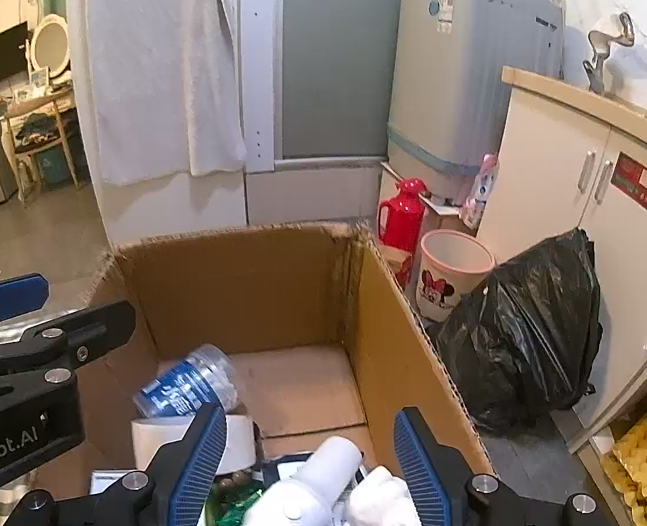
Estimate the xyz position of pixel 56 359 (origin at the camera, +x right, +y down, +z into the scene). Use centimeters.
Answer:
(-7.8, 2.5, 8.1)

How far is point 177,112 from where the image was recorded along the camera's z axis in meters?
1.13

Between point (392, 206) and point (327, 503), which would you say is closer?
point (327, 503)

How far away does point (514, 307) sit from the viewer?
73.7 cm

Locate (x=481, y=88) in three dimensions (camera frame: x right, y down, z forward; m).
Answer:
(0.465, -0.533, 0.912)

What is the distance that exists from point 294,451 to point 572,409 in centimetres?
83.5

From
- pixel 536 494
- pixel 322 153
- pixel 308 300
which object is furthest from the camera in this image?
pixel 322 153

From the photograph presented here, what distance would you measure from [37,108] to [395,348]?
8.575 feet

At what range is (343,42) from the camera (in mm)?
1205

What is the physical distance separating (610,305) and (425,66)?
0.91 m

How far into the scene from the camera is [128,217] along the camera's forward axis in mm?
1312

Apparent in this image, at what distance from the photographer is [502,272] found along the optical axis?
81.3cm

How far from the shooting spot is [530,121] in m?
0.80

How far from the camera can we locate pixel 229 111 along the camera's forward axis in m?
1.20

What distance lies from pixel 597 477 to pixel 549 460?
15.9 centimetres

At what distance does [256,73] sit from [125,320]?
130.6 cm

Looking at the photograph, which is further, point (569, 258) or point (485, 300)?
point (485, 300)

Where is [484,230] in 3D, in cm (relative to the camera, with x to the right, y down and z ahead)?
(51.0, -11.6, 107.3)

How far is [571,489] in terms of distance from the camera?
0.62m

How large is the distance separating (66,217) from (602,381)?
7.996ft

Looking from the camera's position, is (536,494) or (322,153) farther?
(322,153)

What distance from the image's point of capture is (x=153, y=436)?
17.6 centimetres

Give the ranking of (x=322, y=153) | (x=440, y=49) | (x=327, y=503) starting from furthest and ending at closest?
1. (x=322, y=153)
2. (x=440, y=49)
3. (x=327, y=503)
